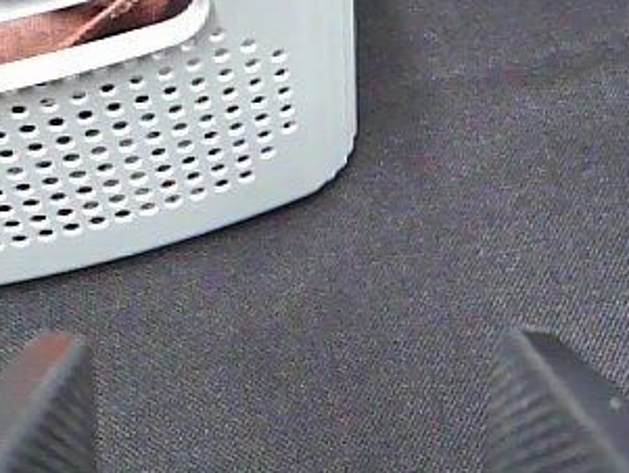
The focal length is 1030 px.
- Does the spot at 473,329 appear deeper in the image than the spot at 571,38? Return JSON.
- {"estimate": false}
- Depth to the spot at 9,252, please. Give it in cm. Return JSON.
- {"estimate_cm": 40.9}
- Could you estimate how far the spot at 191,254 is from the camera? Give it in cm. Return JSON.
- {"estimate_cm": 43.7}
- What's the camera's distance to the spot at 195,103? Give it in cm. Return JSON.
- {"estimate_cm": 36.6}
